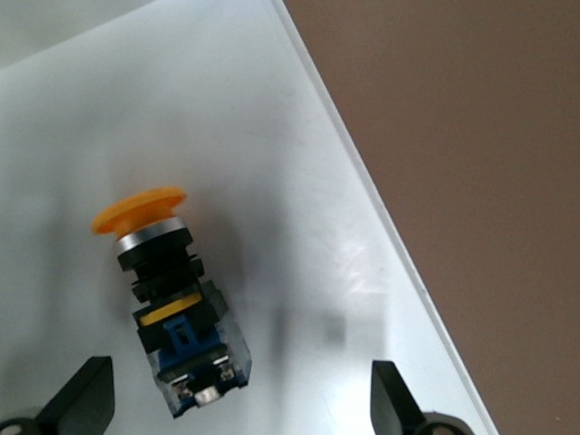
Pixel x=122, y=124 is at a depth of 19.7 cm.
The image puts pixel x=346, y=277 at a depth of 19.5 cm.
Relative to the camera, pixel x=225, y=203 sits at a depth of 19.6 cm.
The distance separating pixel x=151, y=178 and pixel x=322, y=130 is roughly 8.0 cm.
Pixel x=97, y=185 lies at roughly 19.5 cm from the camera.
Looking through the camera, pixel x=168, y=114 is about 19.8 cm away.
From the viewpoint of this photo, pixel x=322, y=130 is 19.9 cm away.
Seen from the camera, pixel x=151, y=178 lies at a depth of 19.6 cm.
